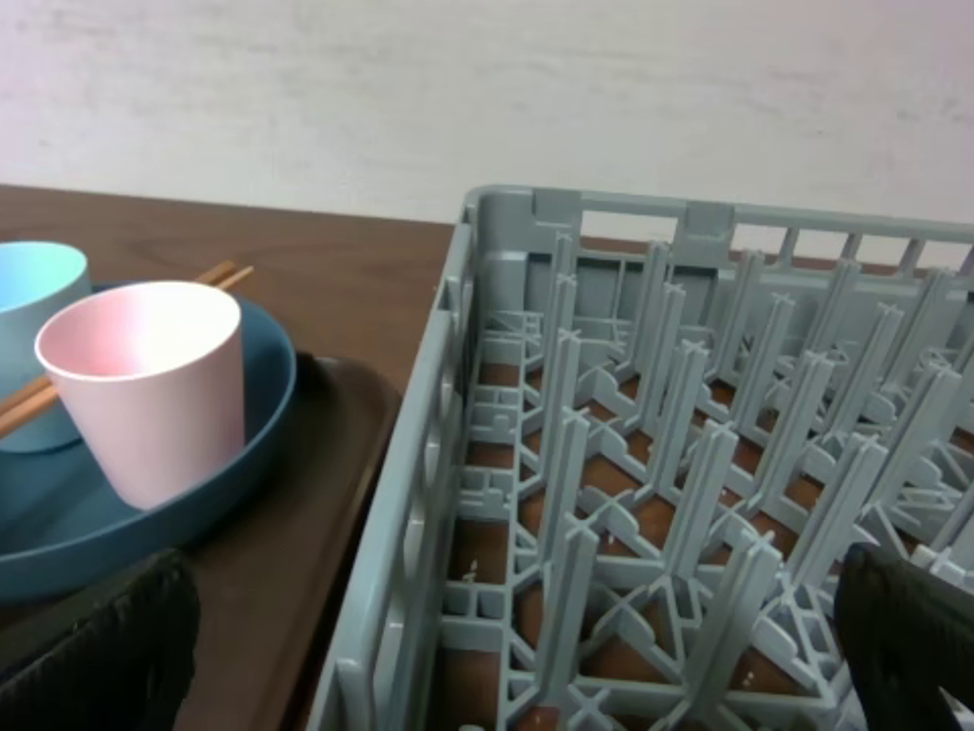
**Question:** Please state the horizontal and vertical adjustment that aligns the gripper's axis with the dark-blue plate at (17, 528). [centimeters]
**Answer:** left by 21.0, down by 11.1

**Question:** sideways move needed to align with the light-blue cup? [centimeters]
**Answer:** left by 23.6

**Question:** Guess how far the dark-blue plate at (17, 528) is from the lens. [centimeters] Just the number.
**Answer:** 28.2

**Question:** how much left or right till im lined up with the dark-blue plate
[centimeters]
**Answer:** left by 21.0

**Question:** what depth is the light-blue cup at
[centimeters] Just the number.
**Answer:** 32.0

